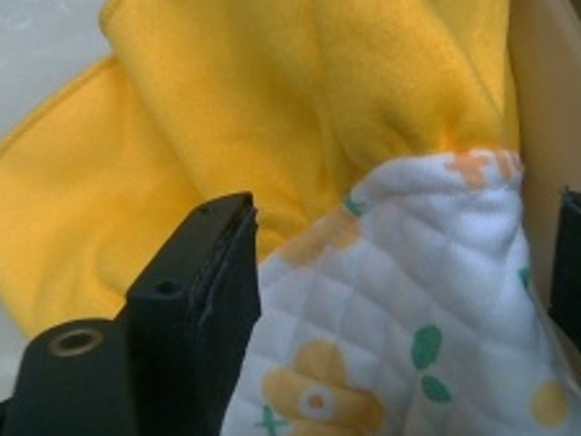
(1) How much distance separates the camera from the white quilted cloth at column 409, row 367, in cm? Use a full sentence.
Solution: The depth of the white quilted cloth at column 409, row 367 is 10.3cm.
(2) How much distance separates the camera from the yellow cloth at column 318, row 47, in cm? Use a full sentence.
Solution: The depth of the yellow cloth at column 318, row 47 is 9.4cm.
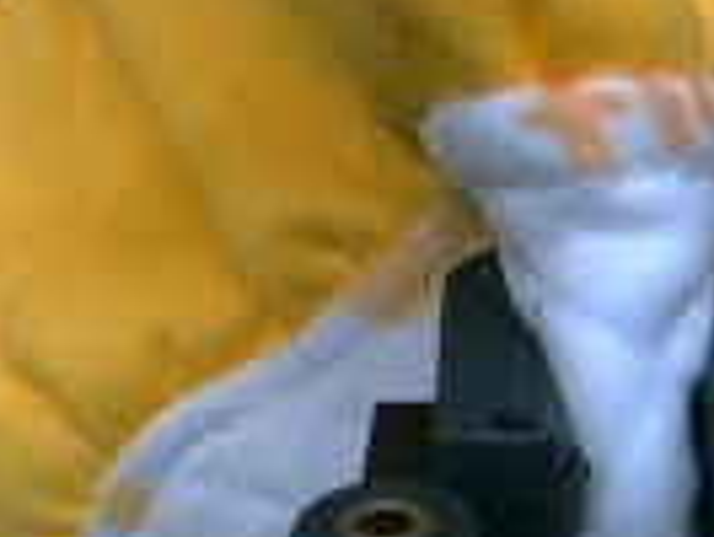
(3) How much distance separates the camera from pixel column 174, row 104, in cm? Use a full sentence.
Solution: The depth of pixel column 174, row 104 is 12.5cm.
(4) How much distance separates the camera from pixel column 93, row 324, in cm? Use a full sentence.
Solution: The depth of pixel column 93, row 324 is 13.8cm.
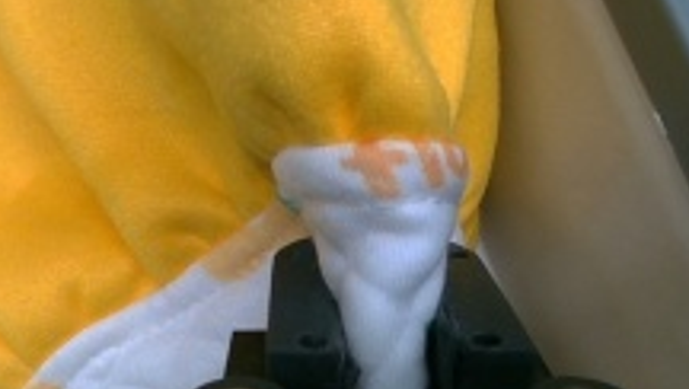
(5) How much distance separates the camera from pixel column 604, row 119, in cm? Use a full sentence.
Solution: The depth of pixel column 604, row 119 is 11.3cm.
(6) How much distance separates the camera from pixel column 623, row 23, in cm? Use a full sentence.
Solution: The depth of pixel column 623, row 23 is 10.5cm.
